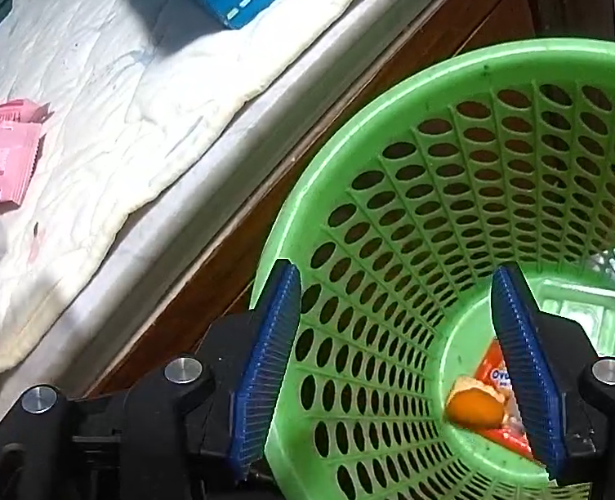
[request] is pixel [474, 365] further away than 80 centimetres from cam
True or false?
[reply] False.
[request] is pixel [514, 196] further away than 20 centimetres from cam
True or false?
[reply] True.
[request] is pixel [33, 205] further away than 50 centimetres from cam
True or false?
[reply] False.
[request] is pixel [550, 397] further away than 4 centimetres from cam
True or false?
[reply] True.
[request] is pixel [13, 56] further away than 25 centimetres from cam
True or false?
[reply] True.
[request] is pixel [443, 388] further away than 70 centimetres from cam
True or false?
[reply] False.
